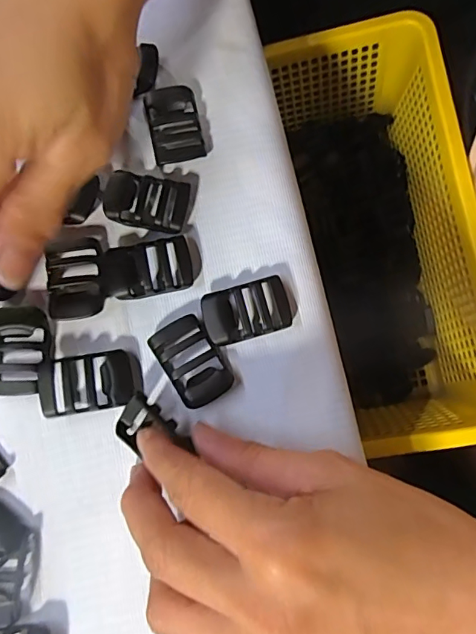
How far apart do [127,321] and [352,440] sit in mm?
113

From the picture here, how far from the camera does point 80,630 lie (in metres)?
0.198

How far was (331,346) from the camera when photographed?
22.1cm

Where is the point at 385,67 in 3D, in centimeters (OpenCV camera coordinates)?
(11.5, -19.5, 37.6)

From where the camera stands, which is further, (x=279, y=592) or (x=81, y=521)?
(x=81, y=521)

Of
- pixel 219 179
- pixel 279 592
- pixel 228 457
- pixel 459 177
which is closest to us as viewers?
pixel 279 592

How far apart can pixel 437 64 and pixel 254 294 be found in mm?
238

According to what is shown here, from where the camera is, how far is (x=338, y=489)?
16.4 cm

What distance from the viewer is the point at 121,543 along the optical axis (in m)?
0.207

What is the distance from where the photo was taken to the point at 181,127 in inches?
9.09

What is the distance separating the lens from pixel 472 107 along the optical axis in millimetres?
332

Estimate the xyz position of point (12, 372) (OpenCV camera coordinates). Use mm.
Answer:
(-98, 24, 208)

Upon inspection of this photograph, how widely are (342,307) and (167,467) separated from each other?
259mm

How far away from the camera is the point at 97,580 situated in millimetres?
203

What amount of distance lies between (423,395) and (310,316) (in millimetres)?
225

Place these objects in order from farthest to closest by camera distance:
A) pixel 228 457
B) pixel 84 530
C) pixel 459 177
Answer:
pixel 459 177
pixel 84 530
pixel 228 457

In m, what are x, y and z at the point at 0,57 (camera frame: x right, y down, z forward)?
(-0.072, -0.079, 0.146)

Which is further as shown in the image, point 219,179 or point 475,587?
point 219,179

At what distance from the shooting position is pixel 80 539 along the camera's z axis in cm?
20.6

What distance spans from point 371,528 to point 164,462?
7.7 centimetres

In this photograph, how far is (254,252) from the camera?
0.227 metres

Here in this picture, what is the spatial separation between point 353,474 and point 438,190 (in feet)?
0.829

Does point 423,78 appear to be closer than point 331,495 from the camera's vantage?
No
